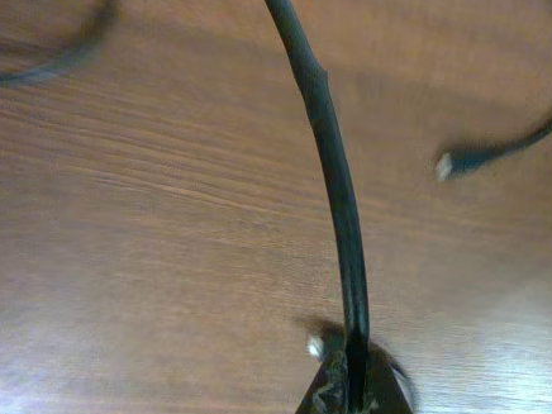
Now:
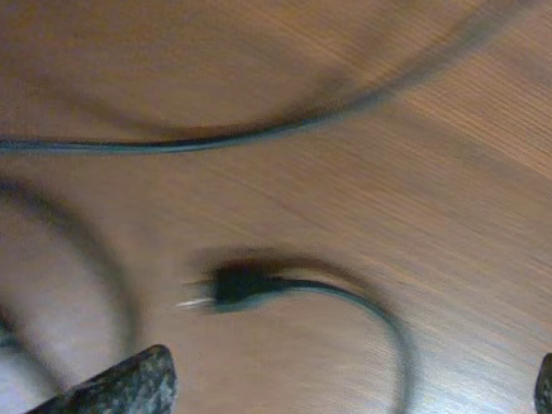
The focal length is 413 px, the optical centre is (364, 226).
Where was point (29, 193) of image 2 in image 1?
out of view
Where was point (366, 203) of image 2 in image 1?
[111, 96]
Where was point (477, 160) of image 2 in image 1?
[197, 38]
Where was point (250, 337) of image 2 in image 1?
[47, 236]
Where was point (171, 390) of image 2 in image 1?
on the gripper
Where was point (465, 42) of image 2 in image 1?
out of view
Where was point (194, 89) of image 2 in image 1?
out of view
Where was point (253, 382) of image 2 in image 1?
[65, 276]
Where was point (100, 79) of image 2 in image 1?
out of view
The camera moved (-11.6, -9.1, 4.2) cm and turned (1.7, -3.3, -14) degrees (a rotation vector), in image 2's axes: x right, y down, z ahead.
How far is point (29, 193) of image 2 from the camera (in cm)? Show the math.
Same point in image 1: out of view, so can't triangulate
Depth by eye ≈ 19.9 cm
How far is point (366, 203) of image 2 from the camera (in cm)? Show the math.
Same point in image 1: (111, 96)
Lens distortion: small
Without the rotation = (111, 96) rotated by (-1.7, 3.3, 14) degrees = (180, 61)
Shift in x = 180 − 366 = -186 px
Pixels from centre = 180 − 364 = -184 px
Depth = (focal length × move right − pixels from centre × move ahead) / shift = (413 × (-11.6) − (-184) × 4.2) / (-186) = (-4790.8 − (-772.8)) / (-186) = -4018 / (-186) = 21.6 cm
